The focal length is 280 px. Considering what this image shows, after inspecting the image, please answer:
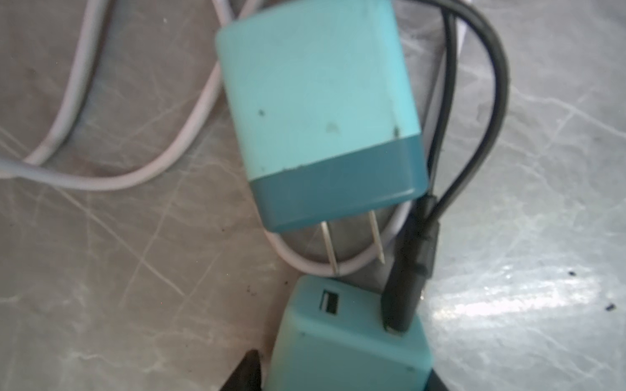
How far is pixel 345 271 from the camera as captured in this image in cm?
9.1

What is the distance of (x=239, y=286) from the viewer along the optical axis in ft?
0.325

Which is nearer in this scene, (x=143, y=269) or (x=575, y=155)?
(x=575, y=155)

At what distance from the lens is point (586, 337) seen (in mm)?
83

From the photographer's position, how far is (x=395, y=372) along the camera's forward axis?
6.7 cm

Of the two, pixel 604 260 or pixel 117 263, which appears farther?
pixel 117 263

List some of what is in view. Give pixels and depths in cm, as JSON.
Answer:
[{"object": "teal-blue plug", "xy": [345, 389], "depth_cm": 6.9}]

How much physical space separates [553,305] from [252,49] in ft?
0.365

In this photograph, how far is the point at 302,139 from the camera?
61 millimetres

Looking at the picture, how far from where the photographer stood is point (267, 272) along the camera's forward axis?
3.80 inches

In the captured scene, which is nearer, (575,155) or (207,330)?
(575,155)

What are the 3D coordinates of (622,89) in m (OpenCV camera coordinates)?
(0.086, -0.028, 0.072)

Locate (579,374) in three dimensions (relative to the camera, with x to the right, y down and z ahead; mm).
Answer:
(89, 56, 85)

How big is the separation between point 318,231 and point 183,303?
0.055 meters

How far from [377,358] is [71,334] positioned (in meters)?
0.117

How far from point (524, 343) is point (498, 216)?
4.2 cm

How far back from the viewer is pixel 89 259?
10.7 cm

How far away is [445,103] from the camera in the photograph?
79mm
